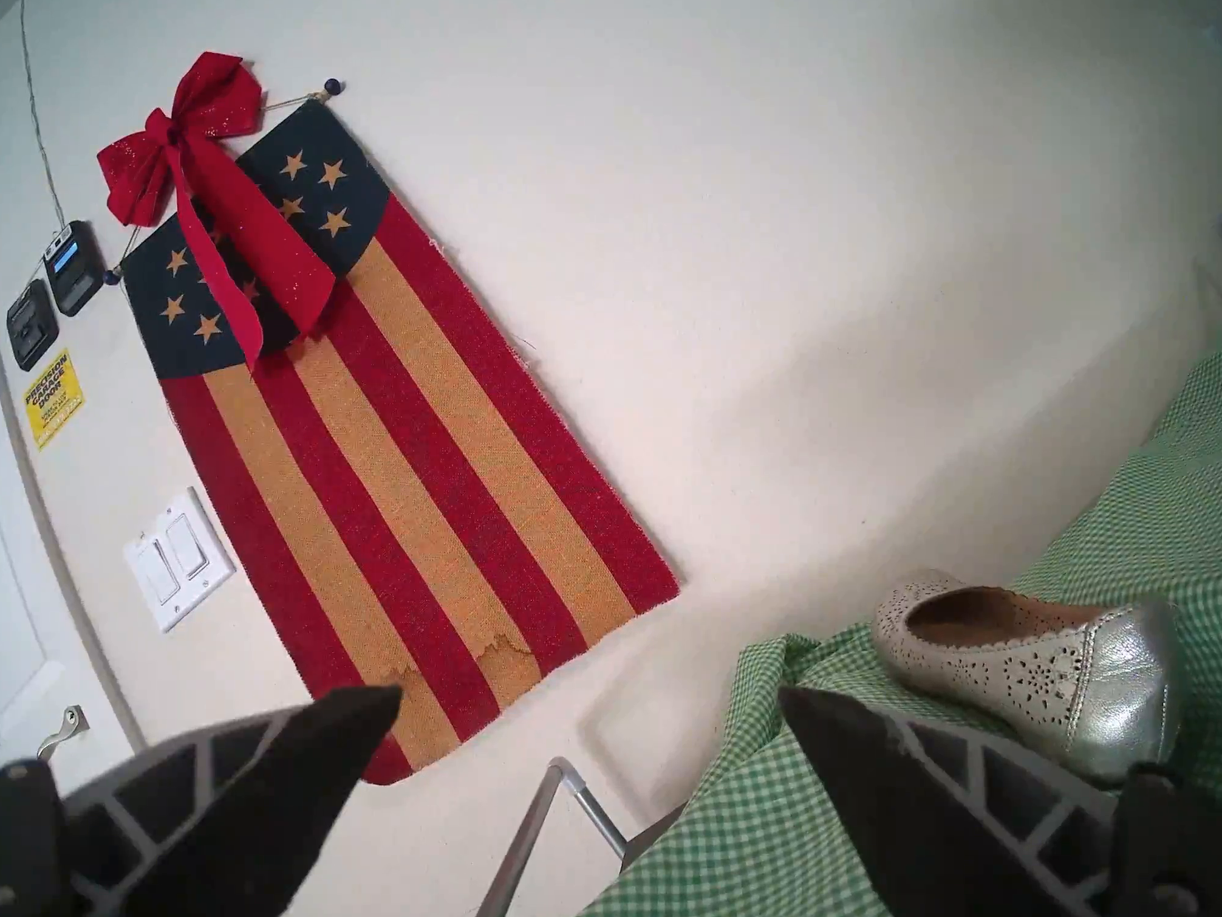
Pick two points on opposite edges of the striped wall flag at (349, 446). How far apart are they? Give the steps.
True size ≈ 33.6 cm
Opposite edges: (227, 533), (503, 339)
Apparent size = √((503 − 227)² + (533 − 339)²) = 337 px
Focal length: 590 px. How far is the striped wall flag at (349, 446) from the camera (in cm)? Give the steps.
Distance from the camera = focal length × true size / apparent size = 590 × 33.6 / 337 = 58.8 cm
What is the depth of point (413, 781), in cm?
53.3
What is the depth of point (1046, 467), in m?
0.48
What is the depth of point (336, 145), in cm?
61.0
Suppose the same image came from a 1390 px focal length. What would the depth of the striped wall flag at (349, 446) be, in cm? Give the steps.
Distance from the camera = focal length × true size / apparent size = 1390 × 33.6 / 337 = 138.6 cm
